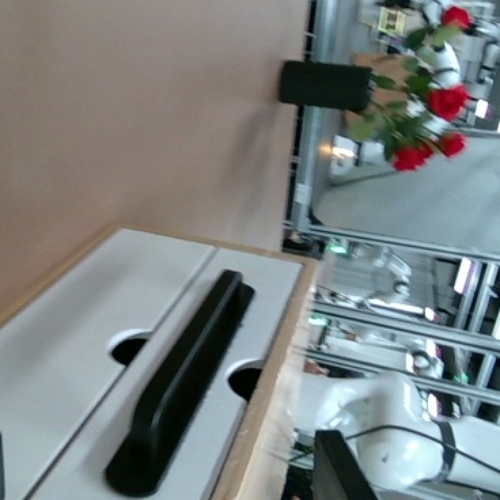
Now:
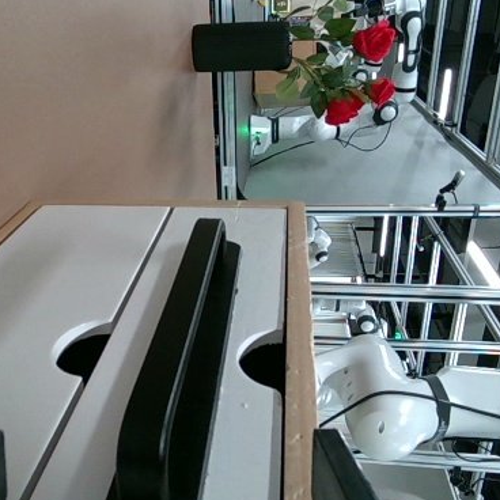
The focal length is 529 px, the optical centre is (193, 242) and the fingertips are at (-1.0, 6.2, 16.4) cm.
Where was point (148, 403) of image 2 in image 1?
[155, 391]
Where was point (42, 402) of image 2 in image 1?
[95, 378]
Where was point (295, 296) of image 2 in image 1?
[281, 338]
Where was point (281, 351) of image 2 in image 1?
[258, 375]
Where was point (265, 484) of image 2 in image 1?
[217, 453]
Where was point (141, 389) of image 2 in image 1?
[154, 382]
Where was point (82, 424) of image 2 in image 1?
[117, 397]
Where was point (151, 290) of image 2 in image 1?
[183, 313]
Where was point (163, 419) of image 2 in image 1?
[160, 401]
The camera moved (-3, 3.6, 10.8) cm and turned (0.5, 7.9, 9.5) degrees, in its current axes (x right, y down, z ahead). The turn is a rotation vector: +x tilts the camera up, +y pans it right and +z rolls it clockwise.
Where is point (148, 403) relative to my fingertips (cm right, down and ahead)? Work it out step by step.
In image 1: (155, 391)
Lens distortion: small
Without the rotation = (155, 391) rotated by (-0.5, -7.9, -9.5) degrees = (107, 409)
Disparity in x = 107 - 148 = -41 px
Pixels from centre = 107 - 193 = -86 px
Depth = (focal length · move right - pixels from centre · move ahead) / disparity = (529 · (-3) - (-86) · 10.8) / (-41) = (-1587 - (-928.8)) / (-41) = -658.2 / (-41) = 16.1 cm
Right of the camera = (x - centre x) · depth / focal length = (148 - 193) · 16.1 / 529 = -1.4 cm
Down from the camera = (y - centre y) · depth / focal length = (403 - 242) · 16.1 / 529 = 4.9 cm
From the fingertips = (right, down, depth) - fingertips = (-1.4, 4.9, 16.1) - (-1.0, 6.2, 16.4) = (-0.4, -1.3, -0.3) cm
If I closed now, would that point be between the fingertips? maybe
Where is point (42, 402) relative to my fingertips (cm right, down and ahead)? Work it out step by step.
In image 1: (95, 378)
Lens distortion: small
Without the rotation = (95, 378) rotated by (-0.5, -7.9, -9.5) degrees = (43, 409)
Disparity in y = 409 - 402 = 7 px, too small to triangulate
Depth ≈ 21.2 cm
Right of the camera = (x - centre x) · depth / focal length = (42 - 193) · 21.2 / 529 = -6.1 cm
Down from the camera = (y - centre y) · depth / focal length = (402 - 242) · 21.2 / 529 = 6.4 cm
From the fingertips = (right, down, depth) - fingertips = (-6.1, 6.4, 21.2) - (-1.0, 6.2, 16.4) = (-5.1, 0.2, 4.8) cm
If I closed now, would that point be between the fingertips? no
